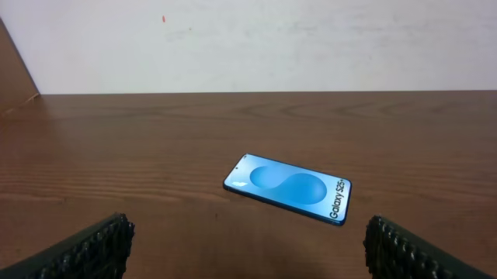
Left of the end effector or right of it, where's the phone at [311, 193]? right
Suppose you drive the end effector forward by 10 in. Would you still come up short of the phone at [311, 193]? no
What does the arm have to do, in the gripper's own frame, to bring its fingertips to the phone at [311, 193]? 3.0 in right, 5.0 in down, 7.2 in forward
